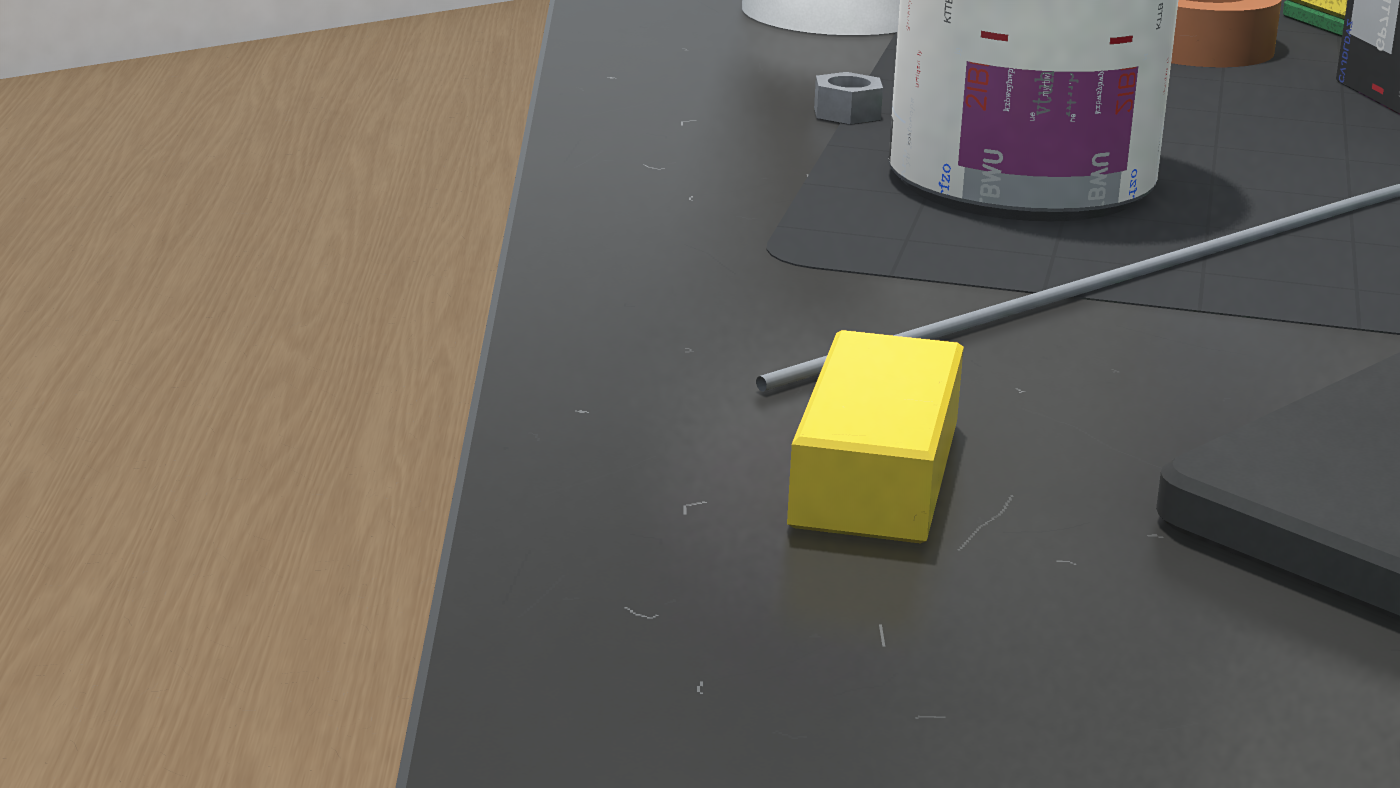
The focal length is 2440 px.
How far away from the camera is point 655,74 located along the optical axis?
76.9 cm

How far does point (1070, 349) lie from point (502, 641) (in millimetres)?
191

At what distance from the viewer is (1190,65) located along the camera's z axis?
803mm

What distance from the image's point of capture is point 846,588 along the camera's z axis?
0.451 m

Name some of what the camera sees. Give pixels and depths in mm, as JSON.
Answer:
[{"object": "block", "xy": [876, 437], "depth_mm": 466}]

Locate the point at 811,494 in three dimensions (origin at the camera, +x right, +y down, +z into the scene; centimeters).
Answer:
(2.1, 1.9, 46.8)

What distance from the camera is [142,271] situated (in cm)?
296.2

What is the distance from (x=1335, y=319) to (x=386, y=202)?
107.01 inches

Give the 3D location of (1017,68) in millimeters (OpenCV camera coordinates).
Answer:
(82, -84, 630)

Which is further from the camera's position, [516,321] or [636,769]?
[516,321]

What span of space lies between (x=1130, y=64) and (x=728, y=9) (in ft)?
0.797

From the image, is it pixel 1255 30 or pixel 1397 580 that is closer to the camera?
pixel 1397 580

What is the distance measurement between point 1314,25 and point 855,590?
477mm

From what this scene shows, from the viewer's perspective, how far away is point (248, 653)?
2.110 m

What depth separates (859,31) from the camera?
82.2 centimetres

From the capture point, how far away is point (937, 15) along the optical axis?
2.093ft

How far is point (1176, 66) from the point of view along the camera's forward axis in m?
0.802

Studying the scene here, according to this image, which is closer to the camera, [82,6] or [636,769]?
[636,769]
